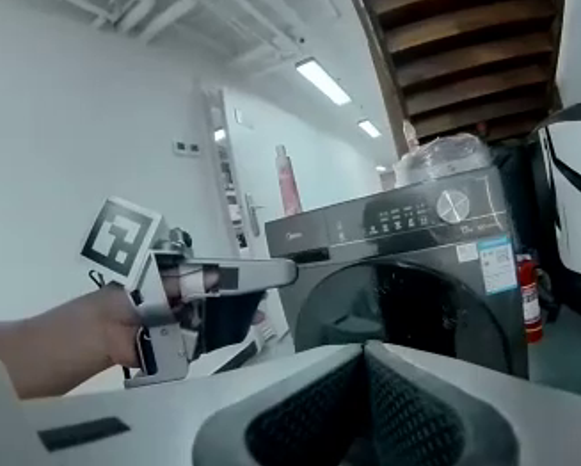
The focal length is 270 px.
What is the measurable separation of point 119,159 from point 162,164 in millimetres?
271

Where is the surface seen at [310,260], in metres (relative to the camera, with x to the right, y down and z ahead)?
(0.046, 0.067, 0.652)

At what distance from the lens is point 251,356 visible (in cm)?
186.0

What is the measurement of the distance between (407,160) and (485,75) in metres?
1.11

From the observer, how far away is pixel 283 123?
110.45 inches

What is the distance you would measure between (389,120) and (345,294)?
1.95 meters

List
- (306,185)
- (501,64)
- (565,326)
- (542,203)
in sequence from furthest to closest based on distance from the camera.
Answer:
(306,185) → (501,64) → (542,203) → (565,326)

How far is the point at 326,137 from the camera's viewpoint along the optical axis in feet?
12.22

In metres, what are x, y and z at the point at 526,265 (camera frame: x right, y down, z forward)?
(1.007, 0.167, 0.874)

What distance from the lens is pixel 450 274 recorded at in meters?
0.46

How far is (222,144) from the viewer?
2010 millimetres

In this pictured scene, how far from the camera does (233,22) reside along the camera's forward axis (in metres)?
1.68

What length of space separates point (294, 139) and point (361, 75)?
3.969 feet

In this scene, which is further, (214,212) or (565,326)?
(214,212)

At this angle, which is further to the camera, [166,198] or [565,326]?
[166,198]

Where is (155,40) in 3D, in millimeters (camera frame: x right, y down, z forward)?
(-1006, -1274, 1599)

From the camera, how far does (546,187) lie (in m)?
1.00

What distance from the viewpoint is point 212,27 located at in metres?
1.84

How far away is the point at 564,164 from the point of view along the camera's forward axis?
0.81m

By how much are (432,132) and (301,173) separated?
1.51 metres

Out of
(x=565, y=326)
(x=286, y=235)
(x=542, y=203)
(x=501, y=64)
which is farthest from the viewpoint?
(x=501, y=64)

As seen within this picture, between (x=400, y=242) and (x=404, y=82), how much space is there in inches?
62.50

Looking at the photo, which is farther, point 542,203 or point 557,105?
point 557,105
